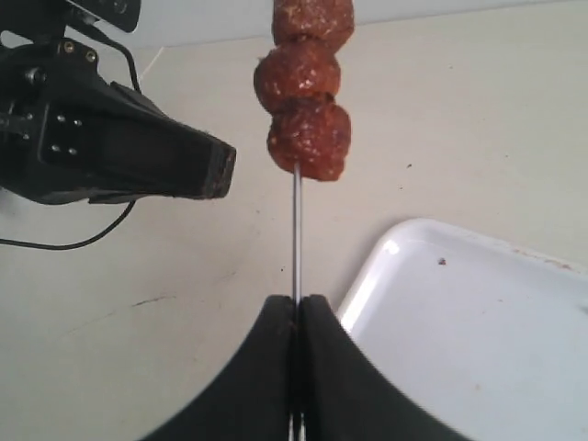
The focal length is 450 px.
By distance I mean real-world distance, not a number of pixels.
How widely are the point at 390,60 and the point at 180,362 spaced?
1.053ft

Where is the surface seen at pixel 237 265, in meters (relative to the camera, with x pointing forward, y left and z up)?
(0.392, 0.047, -0.055)

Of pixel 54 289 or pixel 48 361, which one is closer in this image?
pixel 48 361

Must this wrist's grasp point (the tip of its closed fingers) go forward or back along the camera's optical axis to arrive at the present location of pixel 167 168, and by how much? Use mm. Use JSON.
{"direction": "forward", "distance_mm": 62}

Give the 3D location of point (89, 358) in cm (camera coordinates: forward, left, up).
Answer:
(45.1, 20.0, -15.4)

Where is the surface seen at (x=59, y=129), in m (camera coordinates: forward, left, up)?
(0.171, 0.087, 0.028)

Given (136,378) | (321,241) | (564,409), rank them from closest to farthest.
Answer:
(564,409) → (321,241) → (136,378)

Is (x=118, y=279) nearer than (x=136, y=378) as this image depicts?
No

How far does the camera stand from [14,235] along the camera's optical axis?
742 mm

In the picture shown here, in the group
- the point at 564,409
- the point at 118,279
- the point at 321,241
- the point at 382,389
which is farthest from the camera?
the point at 118,279

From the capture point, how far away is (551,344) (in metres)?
0.227

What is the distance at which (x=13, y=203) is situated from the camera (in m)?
0.825

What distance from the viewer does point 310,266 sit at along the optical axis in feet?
1.125

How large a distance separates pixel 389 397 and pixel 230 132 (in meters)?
0.457

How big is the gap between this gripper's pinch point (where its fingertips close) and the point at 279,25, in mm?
82

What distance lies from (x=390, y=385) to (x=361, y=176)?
291 mm

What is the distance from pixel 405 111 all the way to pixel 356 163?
5.8 centimetres

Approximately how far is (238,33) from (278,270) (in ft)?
1.260

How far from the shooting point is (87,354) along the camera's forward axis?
0.457 m

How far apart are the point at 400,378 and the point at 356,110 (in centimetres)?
23.3

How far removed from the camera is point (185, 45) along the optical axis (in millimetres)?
716

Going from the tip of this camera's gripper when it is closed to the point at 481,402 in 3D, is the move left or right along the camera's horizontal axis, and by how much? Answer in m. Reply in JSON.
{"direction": "right", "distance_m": 0.094}

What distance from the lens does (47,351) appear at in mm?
506

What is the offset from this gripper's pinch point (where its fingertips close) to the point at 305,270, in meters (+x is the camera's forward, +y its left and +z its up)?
(0.224, -0.008, -0.018)

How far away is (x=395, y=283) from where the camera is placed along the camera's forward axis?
0.961 ft

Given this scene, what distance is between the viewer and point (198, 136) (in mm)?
185

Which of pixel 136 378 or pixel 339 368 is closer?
pixel 339 368
